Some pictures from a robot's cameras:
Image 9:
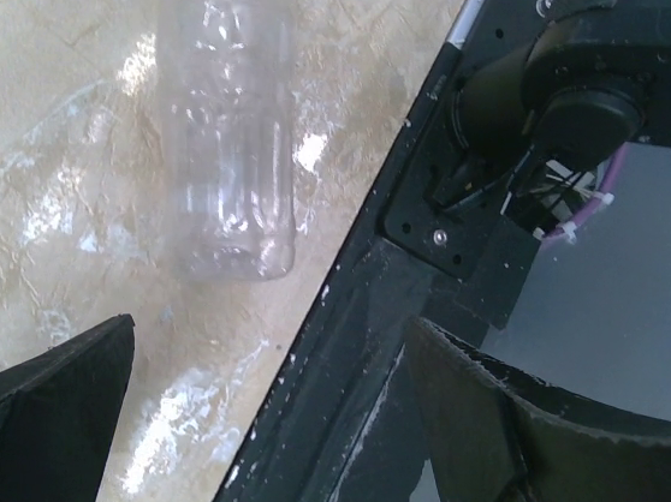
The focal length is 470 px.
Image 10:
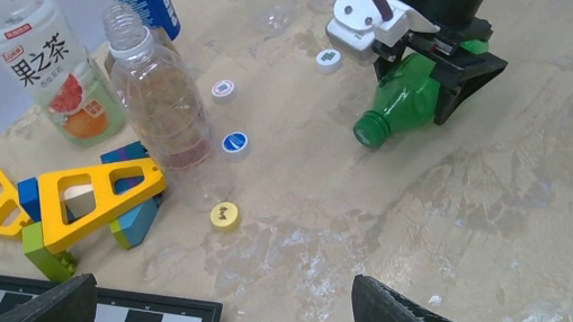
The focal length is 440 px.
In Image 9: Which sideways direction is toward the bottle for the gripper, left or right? left
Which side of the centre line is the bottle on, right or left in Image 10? left
